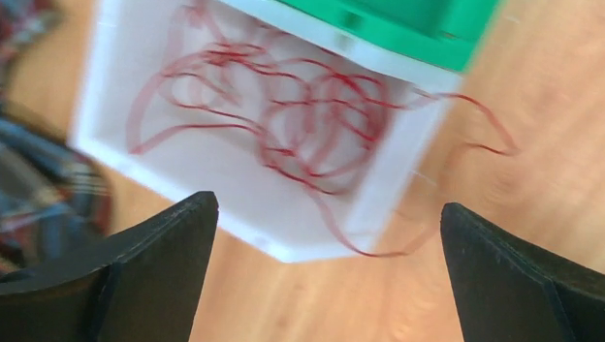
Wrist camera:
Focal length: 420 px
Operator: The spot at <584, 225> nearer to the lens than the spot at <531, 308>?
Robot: No.
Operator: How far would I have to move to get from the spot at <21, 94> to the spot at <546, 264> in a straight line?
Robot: About 0.393 m.
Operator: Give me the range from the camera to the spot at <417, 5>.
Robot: About 0.232 m.
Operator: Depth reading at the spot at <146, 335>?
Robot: About 0.100 m.
